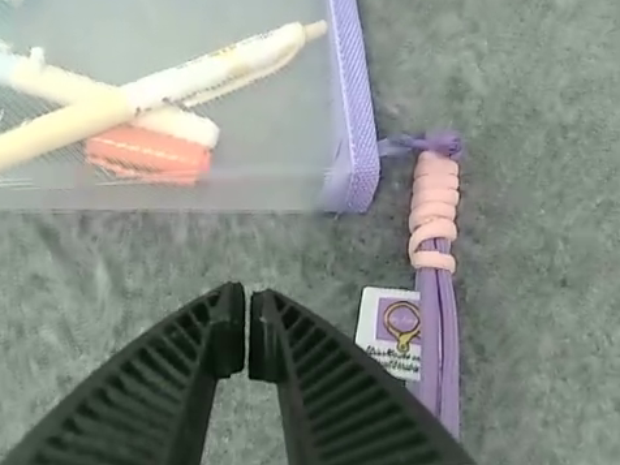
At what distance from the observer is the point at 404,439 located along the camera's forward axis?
0.291ft

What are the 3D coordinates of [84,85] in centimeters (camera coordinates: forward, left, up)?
(19.2, 7.5, 4.9)

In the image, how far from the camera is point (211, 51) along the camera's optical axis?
0.22 m

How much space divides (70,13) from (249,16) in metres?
0.07

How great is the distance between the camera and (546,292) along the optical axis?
8.29 inches

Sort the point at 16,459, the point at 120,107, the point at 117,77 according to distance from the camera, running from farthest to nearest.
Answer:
the point at 117,77 → the point at 120,107 → the point at 16,459

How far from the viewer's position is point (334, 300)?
19.9 centimetres

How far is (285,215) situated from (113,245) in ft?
0.19

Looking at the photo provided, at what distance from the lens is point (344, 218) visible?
20.7cm

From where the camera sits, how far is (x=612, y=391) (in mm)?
204

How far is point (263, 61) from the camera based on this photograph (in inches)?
7.81

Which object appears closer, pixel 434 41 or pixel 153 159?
pixel 153 159

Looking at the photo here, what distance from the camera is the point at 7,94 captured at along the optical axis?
0.658 ft

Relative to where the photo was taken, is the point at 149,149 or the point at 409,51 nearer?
the point at 149,149

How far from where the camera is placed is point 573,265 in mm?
215

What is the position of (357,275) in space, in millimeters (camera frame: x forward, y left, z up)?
(202, -16, -15)

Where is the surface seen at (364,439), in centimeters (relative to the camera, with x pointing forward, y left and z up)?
(8.8, -0.8, -3.0)

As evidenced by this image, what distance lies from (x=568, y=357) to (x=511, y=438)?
0.114 ft

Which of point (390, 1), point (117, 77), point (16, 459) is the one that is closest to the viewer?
point (16, 459)

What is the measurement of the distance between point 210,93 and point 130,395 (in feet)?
0.41

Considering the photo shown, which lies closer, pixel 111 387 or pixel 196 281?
pixel 111 387

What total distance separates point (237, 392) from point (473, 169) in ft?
0.38

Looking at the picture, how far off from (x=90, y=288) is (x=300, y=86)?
0.338ft
